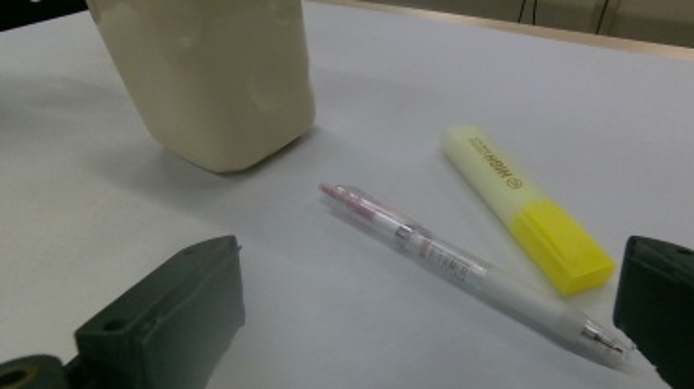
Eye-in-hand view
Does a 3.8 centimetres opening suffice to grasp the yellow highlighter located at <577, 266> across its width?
yes

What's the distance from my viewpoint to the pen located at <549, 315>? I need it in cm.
15

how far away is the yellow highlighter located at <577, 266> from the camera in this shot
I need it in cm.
15

